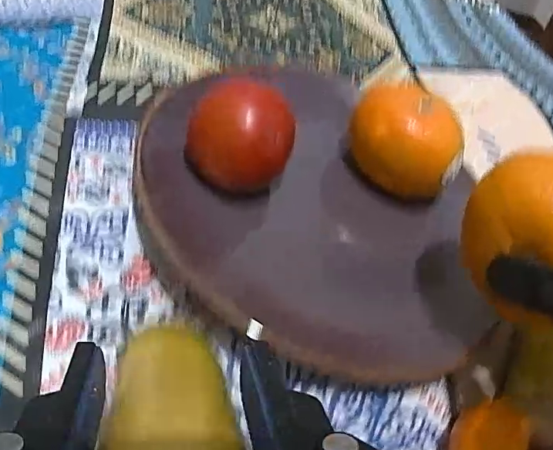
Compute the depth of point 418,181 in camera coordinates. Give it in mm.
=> 233 mm
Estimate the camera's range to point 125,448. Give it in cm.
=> 8.7 cm
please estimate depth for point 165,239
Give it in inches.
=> 6.6 in
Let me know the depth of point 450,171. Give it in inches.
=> 9.2 in
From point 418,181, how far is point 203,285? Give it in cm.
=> 12.9 cm
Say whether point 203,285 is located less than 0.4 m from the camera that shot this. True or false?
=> True
